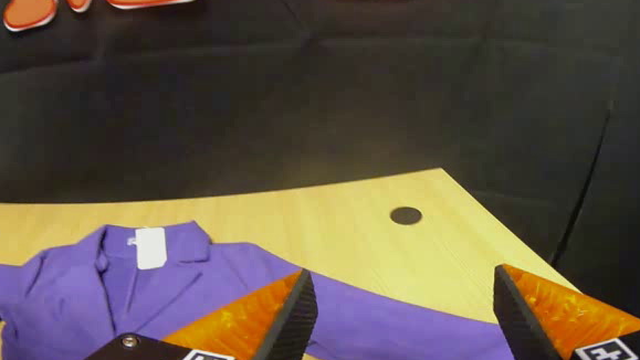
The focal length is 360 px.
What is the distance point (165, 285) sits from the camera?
42.5 centimetres

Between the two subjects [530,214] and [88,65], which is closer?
[88,65]

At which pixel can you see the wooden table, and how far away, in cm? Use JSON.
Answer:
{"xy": [345, 230], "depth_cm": 53.7}

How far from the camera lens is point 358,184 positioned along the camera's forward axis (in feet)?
2.140

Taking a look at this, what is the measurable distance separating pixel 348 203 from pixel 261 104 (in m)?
0.233

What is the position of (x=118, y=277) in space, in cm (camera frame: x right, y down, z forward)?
(-29.1, 16.6, 43.0)

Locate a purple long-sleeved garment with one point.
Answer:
(90, 294)

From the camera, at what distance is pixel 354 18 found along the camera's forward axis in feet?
1.483

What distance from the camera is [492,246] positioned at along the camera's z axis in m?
0.463

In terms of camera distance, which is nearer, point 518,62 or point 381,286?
point 381,286

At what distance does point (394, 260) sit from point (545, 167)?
0.497 metres

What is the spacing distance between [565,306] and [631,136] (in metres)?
0.777

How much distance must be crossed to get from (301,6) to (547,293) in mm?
466

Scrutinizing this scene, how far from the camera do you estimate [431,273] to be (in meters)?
0.434

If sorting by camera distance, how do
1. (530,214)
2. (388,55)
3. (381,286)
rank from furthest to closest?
1. (530,214)
2. (388,55)
3. (381,286)

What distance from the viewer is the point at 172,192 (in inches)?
24.45

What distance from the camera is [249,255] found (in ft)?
1.575

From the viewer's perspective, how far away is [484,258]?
0.443 m

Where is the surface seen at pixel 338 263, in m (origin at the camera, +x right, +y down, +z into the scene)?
(0.022, 0.128, 0.469)
